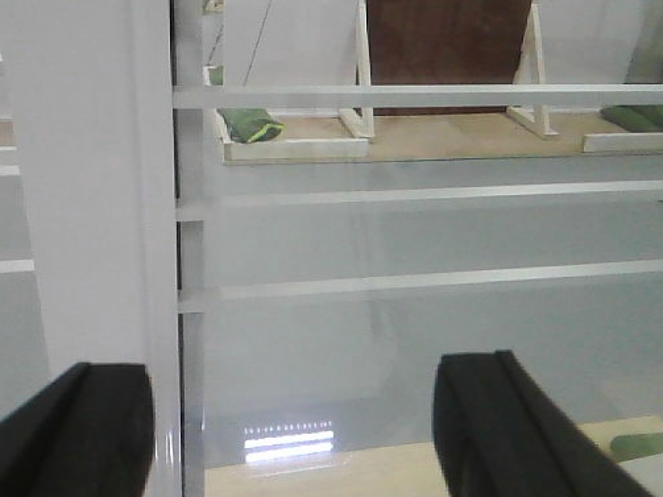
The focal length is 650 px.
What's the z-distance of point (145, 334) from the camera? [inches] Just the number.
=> 15.5
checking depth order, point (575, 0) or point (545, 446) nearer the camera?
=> point (545, 446)
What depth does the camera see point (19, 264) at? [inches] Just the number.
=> 14.8
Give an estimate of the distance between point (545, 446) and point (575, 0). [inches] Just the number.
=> 13.4
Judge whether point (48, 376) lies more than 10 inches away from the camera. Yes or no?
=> Yes
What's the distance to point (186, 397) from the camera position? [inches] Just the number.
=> 16.9
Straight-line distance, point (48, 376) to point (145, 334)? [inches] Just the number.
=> 3.1
